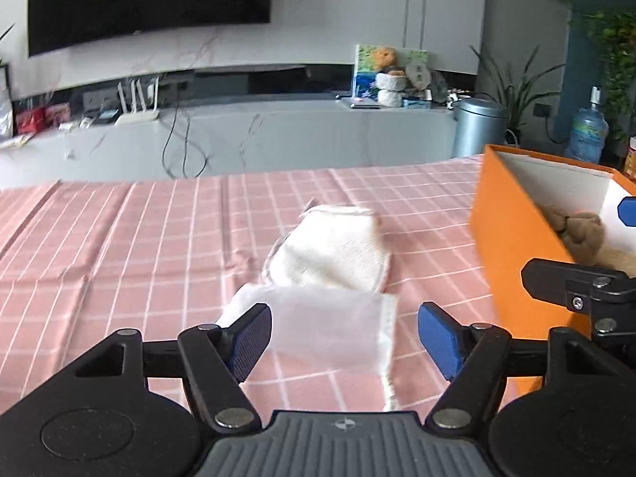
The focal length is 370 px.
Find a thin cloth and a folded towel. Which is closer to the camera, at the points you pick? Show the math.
Thin cloth: pixel (328, 328), depth: about 30.7 cm
Folded towel: pixel (331, 248), depth: about 39.3 cm
Compare the depths: 30.7 < 39.3
Answer: thin cloth
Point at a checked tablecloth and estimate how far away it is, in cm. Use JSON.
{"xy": [95, 248], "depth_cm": 38.5}
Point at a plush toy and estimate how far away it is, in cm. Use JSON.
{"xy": [586, 234], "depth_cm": 31.3}
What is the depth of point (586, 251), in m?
0.310
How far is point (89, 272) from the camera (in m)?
0.345
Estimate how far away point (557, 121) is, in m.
2.222
